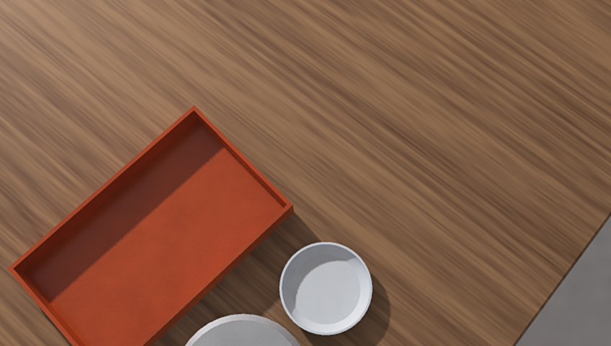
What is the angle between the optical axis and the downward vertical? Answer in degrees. 16
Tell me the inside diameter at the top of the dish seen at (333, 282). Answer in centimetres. 6
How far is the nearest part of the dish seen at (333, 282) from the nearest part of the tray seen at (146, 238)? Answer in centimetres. 2
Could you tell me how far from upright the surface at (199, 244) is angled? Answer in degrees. 90
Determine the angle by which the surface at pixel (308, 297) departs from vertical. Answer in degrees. 90
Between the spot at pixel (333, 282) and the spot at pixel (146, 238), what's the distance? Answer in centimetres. 13
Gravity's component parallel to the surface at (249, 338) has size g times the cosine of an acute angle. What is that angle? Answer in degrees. 90
